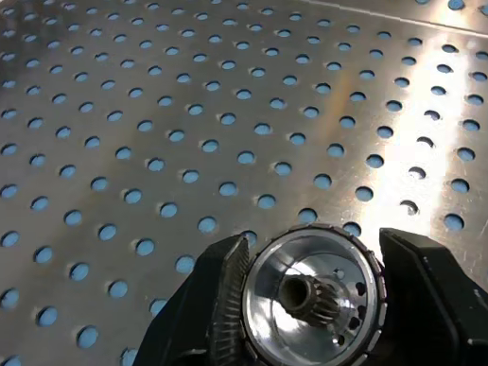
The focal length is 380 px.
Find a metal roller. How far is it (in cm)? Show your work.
Pixel: (310, 316)
Edges: (243, 305), (385, 305)
Span in pixels = 385 - 243 = 142 px
Actual span ~ 3.5 cm
Depth = focal length * actual span / span in pixels = 380 * 3.5 / 142 = 9.4 cm
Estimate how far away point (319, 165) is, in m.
0.145
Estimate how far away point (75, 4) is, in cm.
21.8
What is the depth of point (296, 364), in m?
0.084
